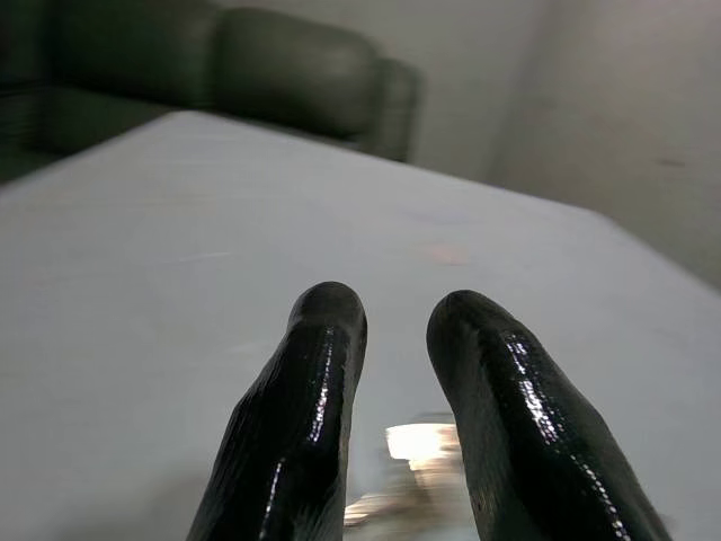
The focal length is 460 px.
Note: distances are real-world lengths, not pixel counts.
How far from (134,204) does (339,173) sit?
1.429 ft

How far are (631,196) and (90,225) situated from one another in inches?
38.30

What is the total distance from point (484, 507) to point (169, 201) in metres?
0.41

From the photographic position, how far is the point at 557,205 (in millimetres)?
848

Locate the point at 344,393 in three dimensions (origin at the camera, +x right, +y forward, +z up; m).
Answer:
(-0.003, 0.067, -0.018)

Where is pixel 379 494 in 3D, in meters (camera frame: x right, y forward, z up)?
(0.006, 0.199, -0.098)

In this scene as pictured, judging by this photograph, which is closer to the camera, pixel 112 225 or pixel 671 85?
pixel 112 225

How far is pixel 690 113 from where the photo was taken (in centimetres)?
85.6

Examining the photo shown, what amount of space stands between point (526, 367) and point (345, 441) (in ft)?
0.09

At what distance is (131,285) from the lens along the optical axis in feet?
0.94

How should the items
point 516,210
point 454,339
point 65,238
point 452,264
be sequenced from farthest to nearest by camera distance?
point 516,210, point 452,264, point 65,238, point 454,339

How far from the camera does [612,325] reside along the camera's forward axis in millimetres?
425

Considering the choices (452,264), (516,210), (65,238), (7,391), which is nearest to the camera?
(7,391)

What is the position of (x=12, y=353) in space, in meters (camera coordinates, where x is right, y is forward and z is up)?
(-0.169, 0.216, -0.040)

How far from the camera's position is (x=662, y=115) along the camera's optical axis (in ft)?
2.98

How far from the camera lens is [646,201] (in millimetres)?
911

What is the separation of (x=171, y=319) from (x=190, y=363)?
1.56 inches

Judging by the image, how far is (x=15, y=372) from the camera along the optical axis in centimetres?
20.7

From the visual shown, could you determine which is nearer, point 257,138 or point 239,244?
point 239,244

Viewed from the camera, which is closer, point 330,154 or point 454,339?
point 454,339

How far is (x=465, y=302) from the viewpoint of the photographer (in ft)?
0.30

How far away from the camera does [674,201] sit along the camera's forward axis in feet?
2.82

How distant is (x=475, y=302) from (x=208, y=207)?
381mm
